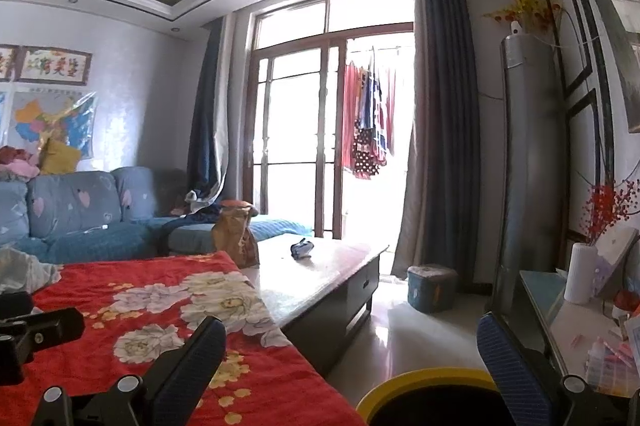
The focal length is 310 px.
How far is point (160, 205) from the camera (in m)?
2.744
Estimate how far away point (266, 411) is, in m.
0.247
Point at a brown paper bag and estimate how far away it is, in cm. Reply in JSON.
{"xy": [235, 238], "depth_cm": 119.8}
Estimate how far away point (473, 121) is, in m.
1.911
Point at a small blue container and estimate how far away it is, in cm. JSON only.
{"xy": [431, 288], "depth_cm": 184.2}
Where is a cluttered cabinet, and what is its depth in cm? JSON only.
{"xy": [574, 333], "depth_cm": 62.0}
